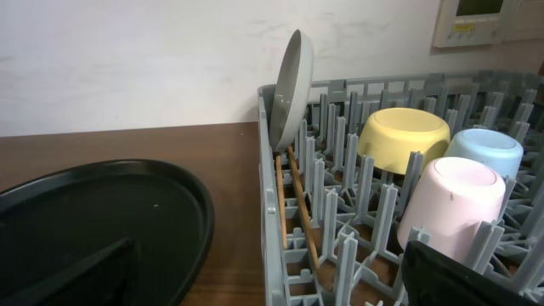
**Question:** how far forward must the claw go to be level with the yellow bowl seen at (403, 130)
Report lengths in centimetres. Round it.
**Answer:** 24 cm

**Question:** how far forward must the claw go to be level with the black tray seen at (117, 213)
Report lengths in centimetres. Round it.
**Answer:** 23 cm

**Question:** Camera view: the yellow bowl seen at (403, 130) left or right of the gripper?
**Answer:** right

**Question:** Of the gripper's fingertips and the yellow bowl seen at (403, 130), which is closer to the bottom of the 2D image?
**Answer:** the gripper's fingertips

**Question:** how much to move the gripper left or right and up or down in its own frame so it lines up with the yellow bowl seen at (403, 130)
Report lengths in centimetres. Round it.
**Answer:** 16 cm right, then 4 cm down

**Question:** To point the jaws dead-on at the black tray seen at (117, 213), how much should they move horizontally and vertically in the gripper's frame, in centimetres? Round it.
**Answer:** 21 cm left, then 16 cm down

